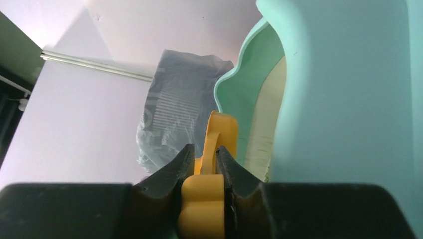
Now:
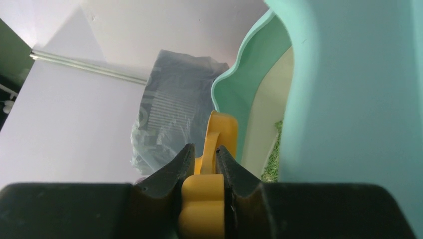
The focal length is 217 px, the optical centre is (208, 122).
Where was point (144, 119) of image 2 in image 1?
[149, 120]
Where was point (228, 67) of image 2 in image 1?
[231, 66]
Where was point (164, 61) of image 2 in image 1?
[167, 61]
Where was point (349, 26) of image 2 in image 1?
[341, 38]
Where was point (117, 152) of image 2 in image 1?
[126, 149]
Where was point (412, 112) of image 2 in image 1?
[402, 126]
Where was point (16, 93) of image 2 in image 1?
[29, 92]
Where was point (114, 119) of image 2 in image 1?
[123, 117]
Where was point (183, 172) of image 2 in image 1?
on the gripper
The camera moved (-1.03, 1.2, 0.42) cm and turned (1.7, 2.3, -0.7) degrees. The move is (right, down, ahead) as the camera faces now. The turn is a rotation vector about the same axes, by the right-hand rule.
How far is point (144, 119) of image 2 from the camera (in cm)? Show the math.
Same point in image 1: (149, 120)
Lens distortion: small
With the camera's turn undone = (149, 120) rotated by (-1.7, -2.3, 0.7) degrees = (140, 126)
Disparity in y = 126 − 119 = 7 px, too small to triangulate
Depth by eye ≈ 39.8 cm
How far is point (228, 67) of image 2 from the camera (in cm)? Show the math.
Same point in image 1: (231, 66)
Lens distortion: small
With the camera's turn undone = (231, 66) rotated by (-1.7, -2.3, 0.7) degrees = (223, 73)
Disparity in y = 73 − 67 = 6 px, too small to triangulate
Depth by eye ≈ 53.2 cm
